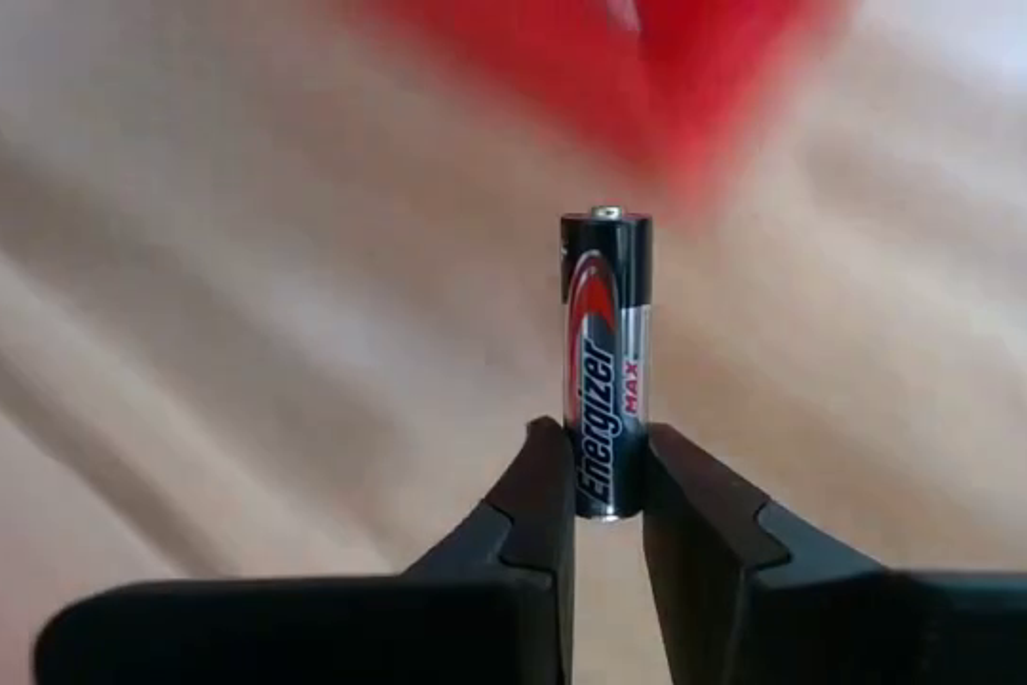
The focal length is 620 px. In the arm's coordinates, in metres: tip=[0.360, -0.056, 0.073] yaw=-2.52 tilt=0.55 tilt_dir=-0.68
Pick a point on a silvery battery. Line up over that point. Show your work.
Silvery battery: pixel (607, 234)
Where the gripper would land: (618, 448)
Gap right in the image ≈ 0.000 m
Gap up in the image ≈ 0.031 m
Image right, in the arm's axes = (cos(yaw), sin(yaw)) = (cos(-2.52), sin(-2.52)) = (-0.813, -0.582)
Image up, in the arm's axes = (-sin(yaw), cos(yaw)) = (0.582, -0.813)
Move = gap right · image right + gap up · image up = 0.000 · (-0.813, -0.582) + 0.031 · (0.582, -0.813) = (0.018, -0.025) m
Goal = tip + move = (0.360, -0.056) + (0.018, -0.025) = (0.378, -0.081) m
Length of the move = √(0.018² + (-0.025)²) = 0.031 m
Lined up to begin with (within 0.02 m)? 0.031 ≥ 0.02, so no
